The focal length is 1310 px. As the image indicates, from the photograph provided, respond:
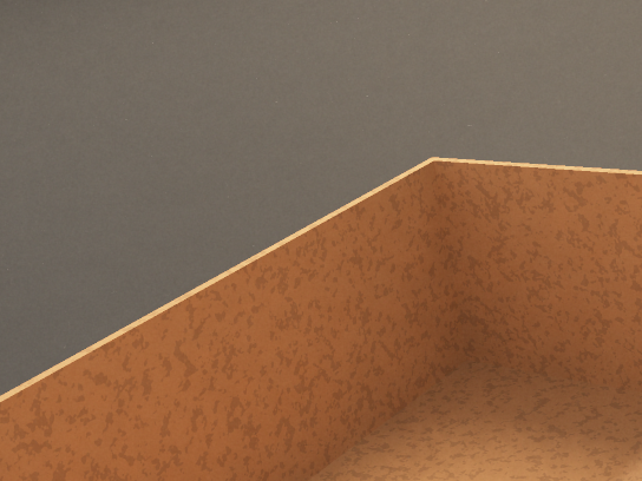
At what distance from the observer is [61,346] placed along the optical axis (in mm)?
864

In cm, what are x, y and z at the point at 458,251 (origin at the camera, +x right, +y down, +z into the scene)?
(7.3, 0.6, 69.8)

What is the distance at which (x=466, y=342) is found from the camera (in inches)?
28.32

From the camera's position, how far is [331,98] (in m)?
1.37

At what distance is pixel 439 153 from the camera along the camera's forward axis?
1.11 m

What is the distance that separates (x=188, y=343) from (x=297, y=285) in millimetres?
71

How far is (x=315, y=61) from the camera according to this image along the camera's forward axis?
1.55 meters

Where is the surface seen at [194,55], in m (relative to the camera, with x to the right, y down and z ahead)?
(-0.167, -0.243, 1.725)

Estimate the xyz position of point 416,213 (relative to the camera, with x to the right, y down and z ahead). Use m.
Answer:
(0.049, -0.014, 0.678)

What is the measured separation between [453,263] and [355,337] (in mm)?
83

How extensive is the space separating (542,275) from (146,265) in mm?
398

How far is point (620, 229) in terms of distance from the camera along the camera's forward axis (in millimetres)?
623

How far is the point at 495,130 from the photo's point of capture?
1144 mm

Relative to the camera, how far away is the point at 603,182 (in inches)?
24.39

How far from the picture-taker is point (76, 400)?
1.727 ft
